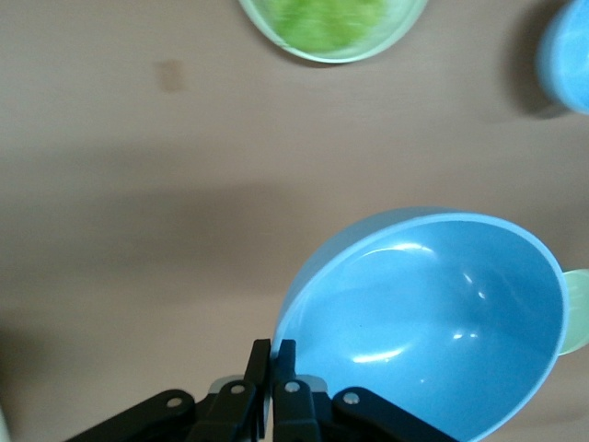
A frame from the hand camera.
How far into the scene is the point at (363, 39), counting from the camera? Answer in a sentence. -> The z-distance from the camera to the point at (363, 39) is 357 mm.
Is the point at (8, 138) less than 800 mm from the camera? (yes/no) -> yes
Identify whichever of the point at (257, 210) and the point at (416, 228) lies farther from the camera. Answer in a sentence. -> Between the point at (257, 210) and the point at (416, 228), the one lying at greater depth is the point at (257, 210).
Measure the point at (363, 39) to the point at (227, 277), straight line. Answer in a sentence. -> The estimated distance from the point at (227, 277) to the point at (363, 39) is 312 mm.
For the log: distance between the point at (126, 266) and the point at (257, 210)? Answer in a sentence. -> As the crow flies, the point at (126, 266) to the point at (257, 210) is 172 mm.
